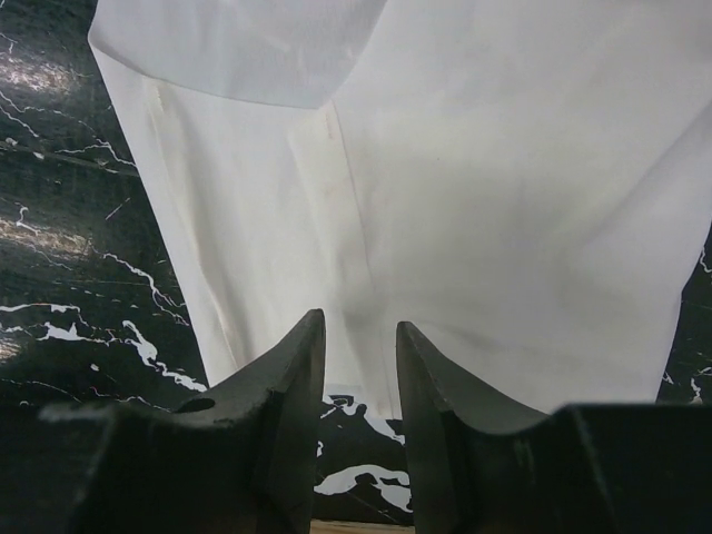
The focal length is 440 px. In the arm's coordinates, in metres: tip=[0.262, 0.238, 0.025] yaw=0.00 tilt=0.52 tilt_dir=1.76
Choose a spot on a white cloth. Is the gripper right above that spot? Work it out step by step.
White cloth: pixel (483, 171)
Spot straight below the gripper: (360, 307)
Error right in the picture ≈ 0.041 m
Error up in the picture ≈ 0.051 m
Picture right, in the arm's axes = (cos(yaw), sin(yaw)) = (cos(0.00), sin(0.00)) = (1.000, 0.000)
Picture up, in the arm's axes = (-sin(yaw), cos(yaw)) = (0.000, 1.000)
Move = error right × picture right + error up × picture up = 0.041 × (1.000, 0.000) + 0.051 × (0.000, 1.000) = (0.041, 0.051) m
Goal = tip + move = (0.262, 0.238) + (0.041, 0.051) = (0.303, 0.289) m
Distance to move = √(0.041² + 0.051²) = 0.065 m
Lined up (within 0.02 m)? 0.065 ≥ 0.02, so no
